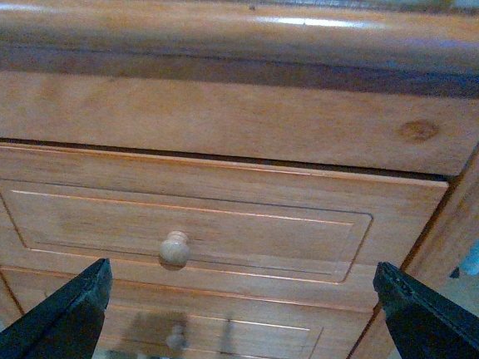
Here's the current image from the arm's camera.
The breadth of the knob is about 0.027 metres.
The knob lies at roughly 0.275 metres from the camera.
